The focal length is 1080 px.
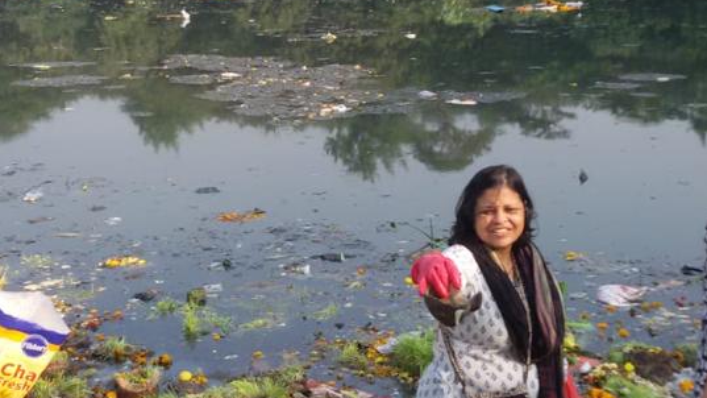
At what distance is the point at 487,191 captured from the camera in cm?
279

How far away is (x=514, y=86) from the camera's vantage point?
11274mm

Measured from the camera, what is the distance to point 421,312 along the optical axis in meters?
5.33

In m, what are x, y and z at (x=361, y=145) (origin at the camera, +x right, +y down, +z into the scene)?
(0.06, -0.44, 8.91)

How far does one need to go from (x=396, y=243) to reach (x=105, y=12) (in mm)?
15800

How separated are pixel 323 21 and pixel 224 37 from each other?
241 cm

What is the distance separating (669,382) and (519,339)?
78.2 inches

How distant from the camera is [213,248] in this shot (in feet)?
21.2

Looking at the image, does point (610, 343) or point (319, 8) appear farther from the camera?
point (319, 8)

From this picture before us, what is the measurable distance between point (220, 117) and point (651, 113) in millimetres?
3933

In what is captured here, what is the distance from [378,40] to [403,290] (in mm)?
9915

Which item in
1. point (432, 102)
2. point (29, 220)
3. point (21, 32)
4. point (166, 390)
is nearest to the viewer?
point (166, 390)

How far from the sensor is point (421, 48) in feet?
46.8

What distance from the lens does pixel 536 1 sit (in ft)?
65.1

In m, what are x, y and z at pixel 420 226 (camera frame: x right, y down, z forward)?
(0.41, 0.16, 6.68)

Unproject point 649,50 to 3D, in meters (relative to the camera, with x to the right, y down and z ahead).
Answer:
(3.62, -1.82, 13.51)

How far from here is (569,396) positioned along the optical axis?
10.2 feet

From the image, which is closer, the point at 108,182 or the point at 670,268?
the point at 670,268

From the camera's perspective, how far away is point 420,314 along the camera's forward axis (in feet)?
17.4

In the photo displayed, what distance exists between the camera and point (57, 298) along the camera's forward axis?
18.6 feet

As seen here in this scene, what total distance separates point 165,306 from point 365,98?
18.6ft

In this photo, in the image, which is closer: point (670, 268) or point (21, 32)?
point (670, 268)

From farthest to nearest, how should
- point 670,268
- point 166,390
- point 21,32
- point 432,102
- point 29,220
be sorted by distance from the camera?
point 21,32 > point 432,102 > point 29,220 > point 670,268 > point 166,390
